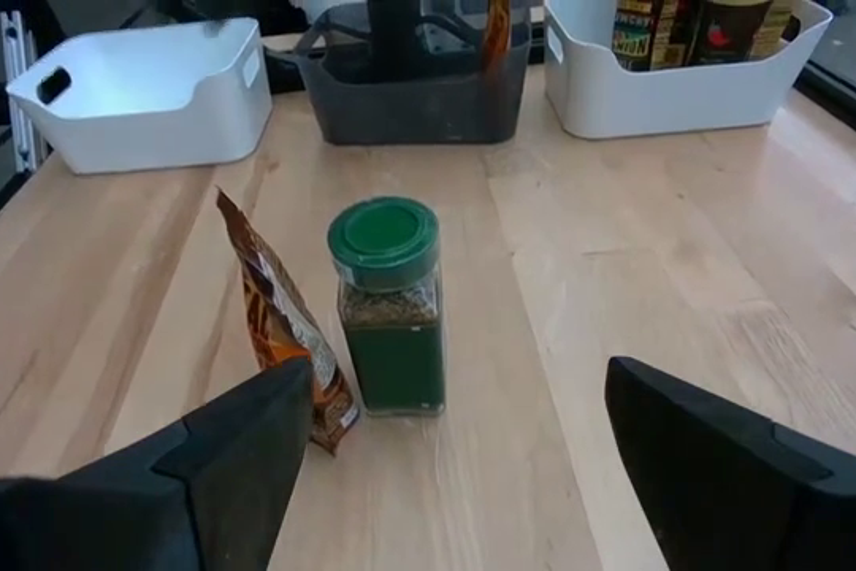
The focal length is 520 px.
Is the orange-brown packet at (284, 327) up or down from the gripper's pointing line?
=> down
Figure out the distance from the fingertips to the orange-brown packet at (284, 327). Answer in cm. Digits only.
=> 9.9
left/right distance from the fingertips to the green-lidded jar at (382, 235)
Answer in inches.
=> left 0.9
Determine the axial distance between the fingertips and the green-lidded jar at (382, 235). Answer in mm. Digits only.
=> 101
